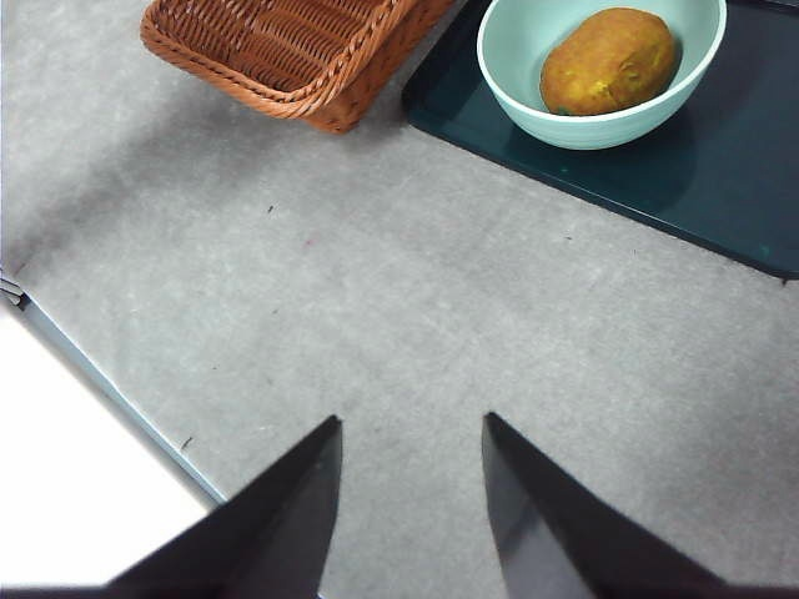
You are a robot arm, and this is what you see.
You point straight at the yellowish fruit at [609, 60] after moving 4.0 inches right and 3.2 inches up.
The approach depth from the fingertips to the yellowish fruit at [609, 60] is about 8.1 inches.
